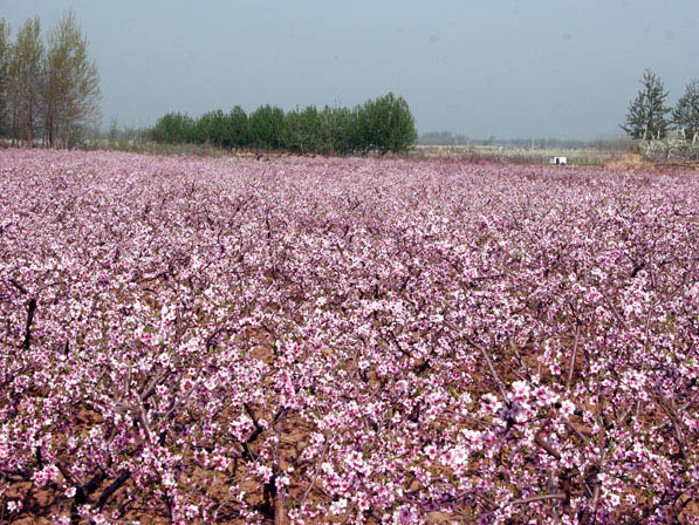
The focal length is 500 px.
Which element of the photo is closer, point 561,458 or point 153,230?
point 561,458

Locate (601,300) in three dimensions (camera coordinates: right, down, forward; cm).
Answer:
(228, 34, 435)

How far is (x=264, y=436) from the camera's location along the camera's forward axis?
459cm

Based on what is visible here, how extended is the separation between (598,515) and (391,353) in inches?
82.9

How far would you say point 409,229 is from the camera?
22.7ft

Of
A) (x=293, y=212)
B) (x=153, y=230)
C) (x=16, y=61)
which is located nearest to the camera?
(x=153, y=230)

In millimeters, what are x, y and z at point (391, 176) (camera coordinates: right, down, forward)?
(1683, -3401, 19493)

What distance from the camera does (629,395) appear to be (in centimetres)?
344

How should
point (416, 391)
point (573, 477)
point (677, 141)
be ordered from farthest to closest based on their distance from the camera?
point (677, 141) > point (416, 391) > point (573, 477)

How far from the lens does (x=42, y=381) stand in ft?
12.8

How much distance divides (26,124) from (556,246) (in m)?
55.2

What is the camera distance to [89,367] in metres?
3.70

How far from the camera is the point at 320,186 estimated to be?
1484 centimetres

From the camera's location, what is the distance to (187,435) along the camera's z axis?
378 centimetres

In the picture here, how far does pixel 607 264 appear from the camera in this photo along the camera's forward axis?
4.90m

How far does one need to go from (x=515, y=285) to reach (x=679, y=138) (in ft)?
151

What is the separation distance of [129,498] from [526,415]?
2.89 m

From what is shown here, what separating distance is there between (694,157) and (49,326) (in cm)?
4294

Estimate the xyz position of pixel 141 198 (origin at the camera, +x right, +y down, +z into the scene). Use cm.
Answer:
(-437, -135, 1076)

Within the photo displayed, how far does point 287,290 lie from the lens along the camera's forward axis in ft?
20.4

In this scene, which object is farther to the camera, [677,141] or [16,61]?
[16,61]

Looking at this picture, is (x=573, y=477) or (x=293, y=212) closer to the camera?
(x=573, y=477)

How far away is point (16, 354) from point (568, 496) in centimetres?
458
